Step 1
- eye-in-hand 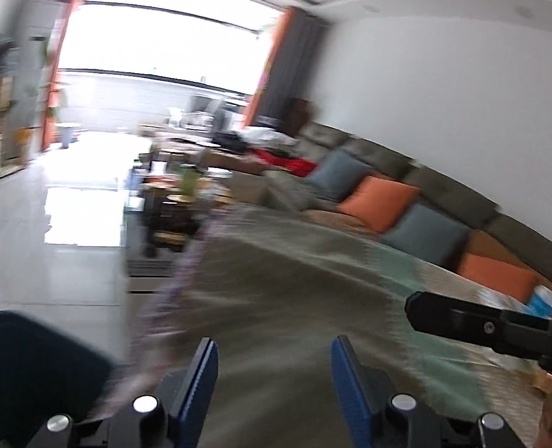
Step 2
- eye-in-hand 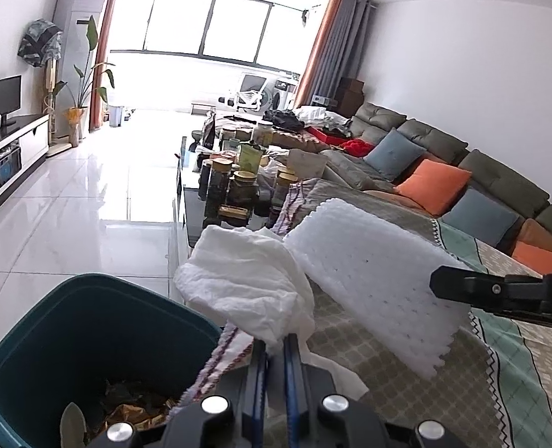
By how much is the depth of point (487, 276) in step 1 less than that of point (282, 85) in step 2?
2.90 metres
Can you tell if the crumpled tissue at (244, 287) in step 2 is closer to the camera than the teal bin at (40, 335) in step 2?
yes
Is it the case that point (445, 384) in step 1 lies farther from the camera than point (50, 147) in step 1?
no
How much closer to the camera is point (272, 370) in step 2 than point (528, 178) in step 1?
1.24 metres
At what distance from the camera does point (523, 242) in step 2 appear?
1.21 metres
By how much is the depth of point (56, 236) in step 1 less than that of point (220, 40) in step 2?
2.49 metres
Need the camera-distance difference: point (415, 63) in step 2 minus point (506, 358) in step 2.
2.23 metres
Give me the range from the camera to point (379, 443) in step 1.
0.06 metres
